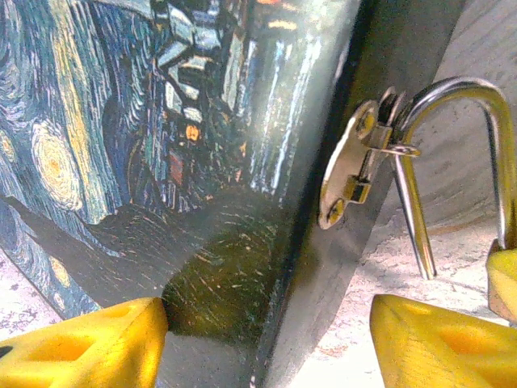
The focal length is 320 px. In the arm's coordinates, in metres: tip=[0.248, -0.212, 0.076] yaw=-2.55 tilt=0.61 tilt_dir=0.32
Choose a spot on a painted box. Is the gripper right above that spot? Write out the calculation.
Painted box: pixel (122, 129)
Going straight down, the gripper lands at: (263, 311)
Gap right in the image: about -0.027 m
Gap up in the image: about 0.053 m
Image right, in the arm's axes = (cos(yaw), sin(yaw)) = (cos(-2.55), sin(-2.55)) = (-0.830, -0.558)
Image up, in the arm's axes = (-sin(yaw), cos(yaw)) = (0.558, -0.830)
Move = gap right * image right + gap up * image up = -0.027 * (-0.830, -0.558) + 0.053 * (0.558, -0.830) = (0.052, -0.029) m
Target = tip + move = (0.248, -0.212) + (0.052, -0.029) = (0.300, -0.241) m
Length of the move = sqrt(0.052^2 + (-0.029)^2) = 0.060 m
Lined up (within 0.02 m)? 0.060 >= 0.02, so no
